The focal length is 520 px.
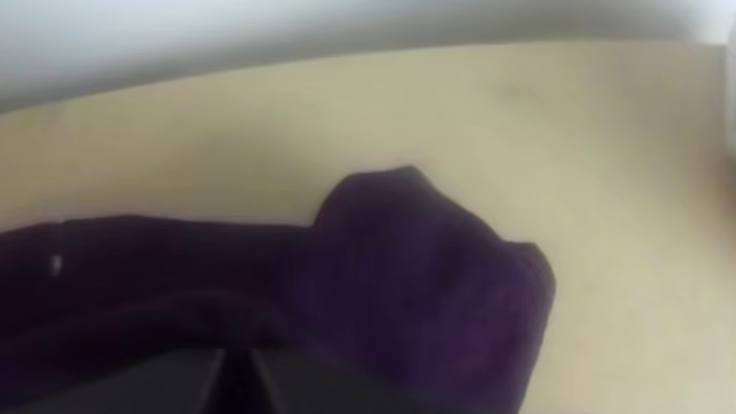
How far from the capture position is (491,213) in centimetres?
22.9

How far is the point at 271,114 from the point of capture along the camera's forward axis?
0.277 meters

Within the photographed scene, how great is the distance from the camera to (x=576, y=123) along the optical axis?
0.250 m

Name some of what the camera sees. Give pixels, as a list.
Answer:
- t-shirt [424,281]

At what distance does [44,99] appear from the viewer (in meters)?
0.470

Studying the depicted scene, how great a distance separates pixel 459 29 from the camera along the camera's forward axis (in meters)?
0.430

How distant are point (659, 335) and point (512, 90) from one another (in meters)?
0.143

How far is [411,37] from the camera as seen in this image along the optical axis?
1.438 feet

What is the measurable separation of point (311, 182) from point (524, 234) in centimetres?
10.3

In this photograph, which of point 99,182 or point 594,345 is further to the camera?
point 99,182

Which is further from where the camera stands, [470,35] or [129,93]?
[470,35]

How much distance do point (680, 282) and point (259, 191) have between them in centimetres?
20.5

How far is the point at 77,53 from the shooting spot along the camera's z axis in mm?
425

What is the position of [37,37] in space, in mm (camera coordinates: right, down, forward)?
(-305, -167, 401)

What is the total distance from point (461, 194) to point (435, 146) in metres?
0.030

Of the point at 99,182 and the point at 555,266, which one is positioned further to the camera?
the point at 99,182

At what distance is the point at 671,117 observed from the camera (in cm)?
24.6

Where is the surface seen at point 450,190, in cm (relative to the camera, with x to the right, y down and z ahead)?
(3.8, -0.8, 23.8)
